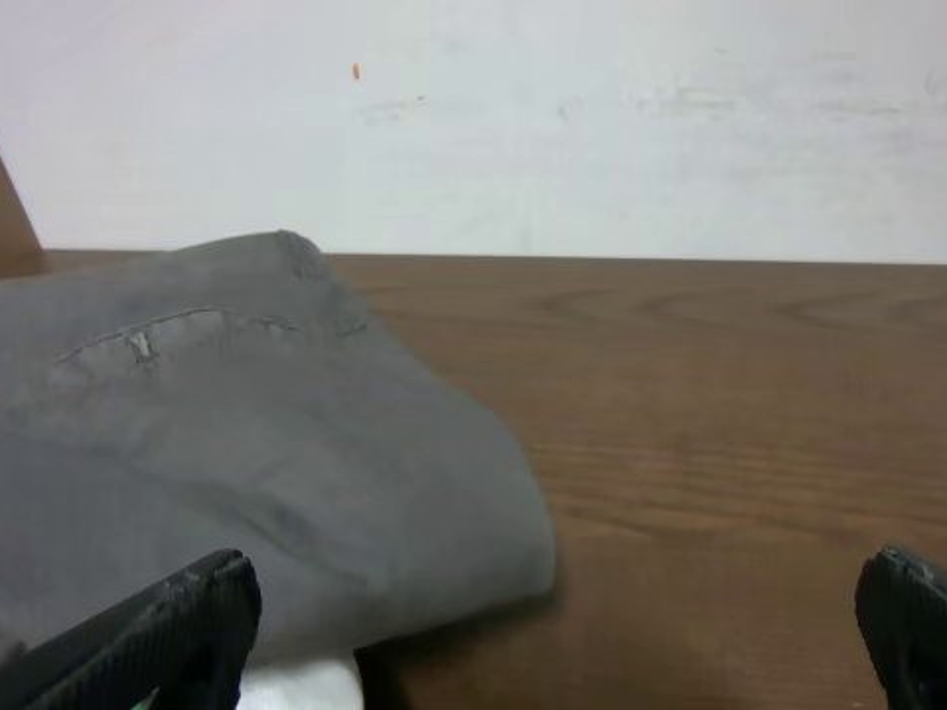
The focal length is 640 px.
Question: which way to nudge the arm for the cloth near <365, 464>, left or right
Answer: Pretty sure it's left.

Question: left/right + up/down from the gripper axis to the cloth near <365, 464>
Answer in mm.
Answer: It's 65 mm to the left and 55 mm down.

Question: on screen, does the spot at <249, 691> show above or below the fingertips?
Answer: In the image, the spot at <249, 691> is below the fingertips.

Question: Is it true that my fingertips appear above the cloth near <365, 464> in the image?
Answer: No.

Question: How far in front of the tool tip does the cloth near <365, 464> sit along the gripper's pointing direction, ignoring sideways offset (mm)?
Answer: Approx. 106 mm.

